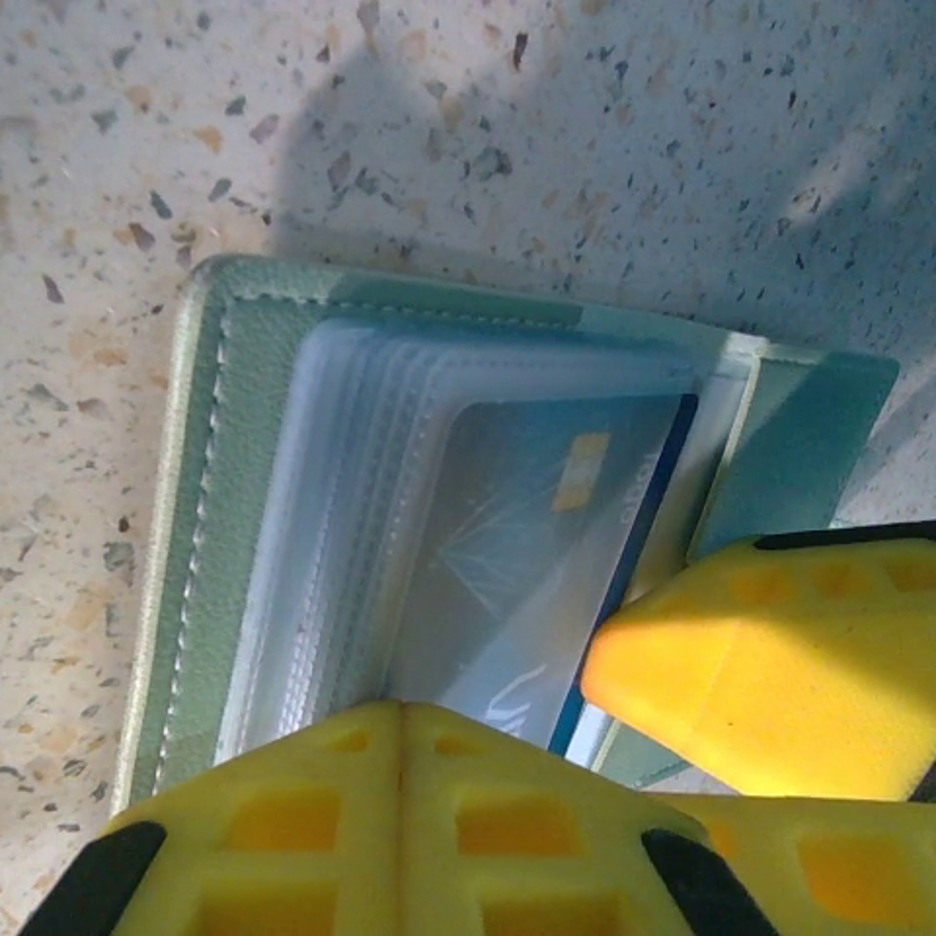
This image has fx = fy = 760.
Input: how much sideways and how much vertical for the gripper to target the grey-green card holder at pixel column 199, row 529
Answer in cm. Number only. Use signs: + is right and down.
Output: [-2.1, -3.2]
